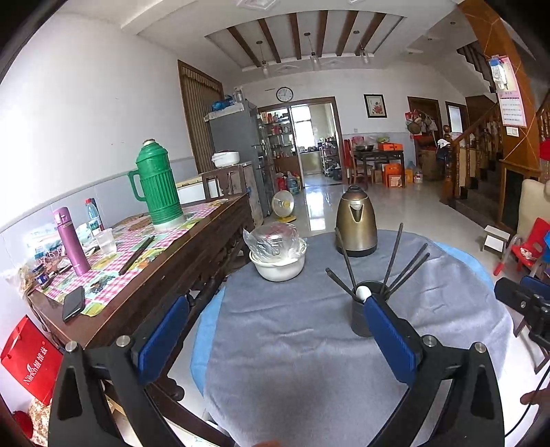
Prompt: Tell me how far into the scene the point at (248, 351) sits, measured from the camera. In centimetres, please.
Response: ~42.3 cm

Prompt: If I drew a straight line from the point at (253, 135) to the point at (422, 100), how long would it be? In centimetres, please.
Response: ~417.0 cm

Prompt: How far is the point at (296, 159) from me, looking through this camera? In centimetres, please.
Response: ~451.1 cm

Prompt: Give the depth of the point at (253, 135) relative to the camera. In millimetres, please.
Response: ~2831 mm

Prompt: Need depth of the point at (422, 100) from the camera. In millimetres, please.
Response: ~3240 mm

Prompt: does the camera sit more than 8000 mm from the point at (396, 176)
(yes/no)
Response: no

